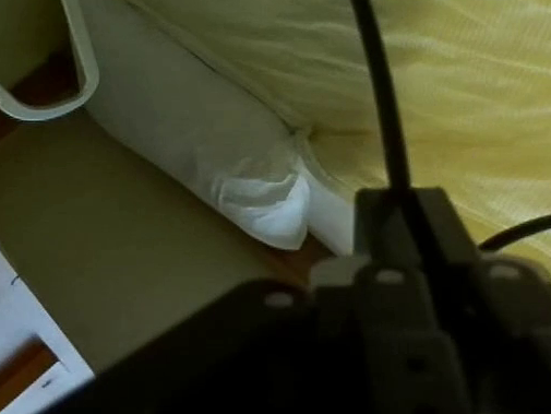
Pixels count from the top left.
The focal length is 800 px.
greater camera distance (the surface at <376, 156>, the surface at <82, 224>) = the surface at <82, 224>
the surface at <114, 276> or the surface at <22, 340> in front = the surface at <22, 340>
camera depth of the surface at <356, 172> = 1.40 m
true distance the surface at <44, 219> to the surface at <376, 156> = 0.91 m
